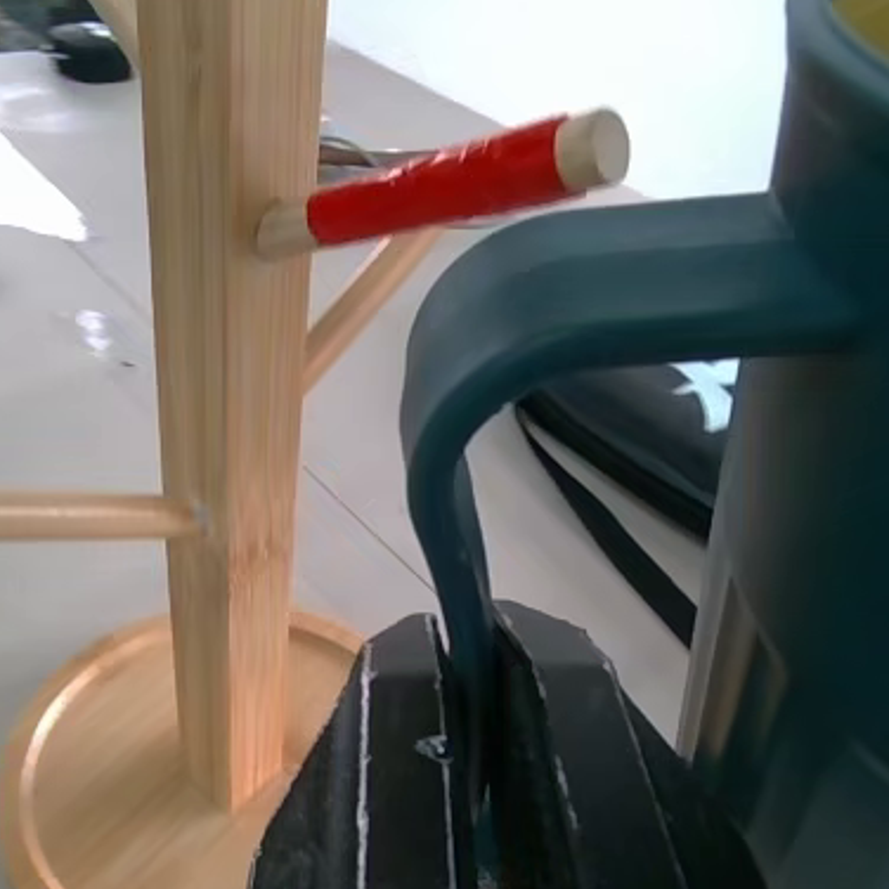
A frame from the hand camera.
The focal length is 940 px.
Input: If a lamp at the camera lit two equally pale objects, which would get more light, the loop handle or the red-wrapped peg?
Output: The loop handle.
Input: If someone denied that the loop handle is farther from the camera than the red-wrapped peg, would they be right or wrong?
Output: Right.
